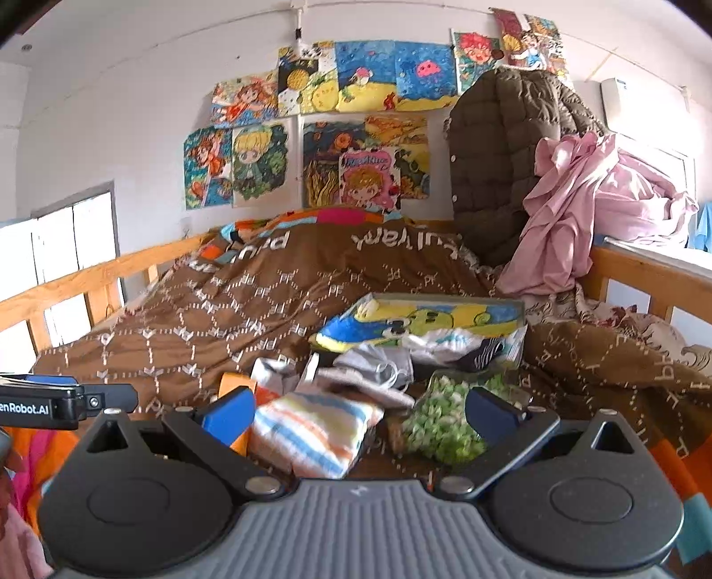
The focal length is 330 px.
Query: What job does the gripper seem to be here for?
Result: Possibly tidying items on a bed
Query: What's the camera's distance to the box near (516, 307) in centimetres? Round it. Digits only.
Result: 62
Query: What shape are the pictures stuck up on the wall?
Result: They are mostly rectangular.
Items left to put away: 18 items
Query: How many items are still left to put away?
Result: 18 items
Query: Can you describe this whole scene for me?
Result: A black gripper with blue pads faces a bed covered in a brown patterned blanket, with folded cloths, a cartoon-decorated box and a container of green items on top. Colourful cartoon pictures hang on the white wall behind it. A dark puffy item and a pink cloth are piled at the right side of the bed.
